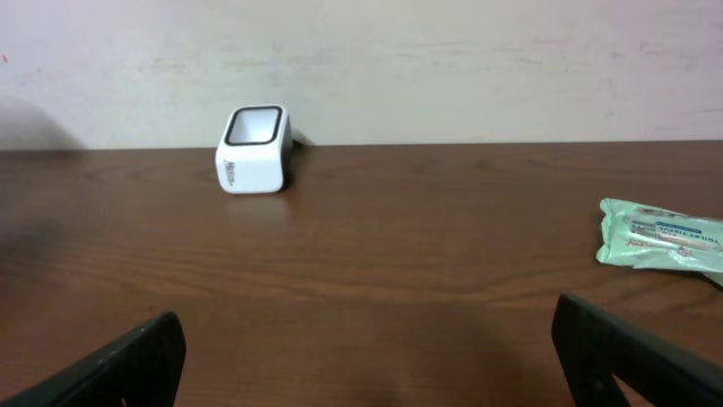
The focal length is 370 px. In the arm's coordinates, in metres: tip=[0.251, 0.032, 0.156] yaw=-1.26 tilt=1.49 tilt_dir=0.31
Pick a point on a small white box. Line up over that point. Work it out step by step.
Small white box: at (257, 143)
Spot straight below the gripper: below the picture
Error right in the picture ≈ -0.137 m
Error up in the picture ≈ 0.380 m
Picture right, in the arm's axes = (cos(yaw), sin(yaw)) = (cos(-1.26), sin(-1.26)) = (0.306, -0.952)
Picture up, in the arm's axes = (-sin(yaw), cos(yaw)) = (0.952, 0.306)
Move = error right × picture right + error up × picture up = -0.137 × (0.306, -0.952) + 0.380 × (0.952, 0.306) = (0.320, 0.247) m
New position = tip + move = (0.251, 0.032) + (0.320, 0.247) = (0.571, 0.279) m
Distance to move = √(0.320² + 0.247²) = 0.404 m
Already lined up (within 0.02 m)? 0.404 ≥ 0.02, so no
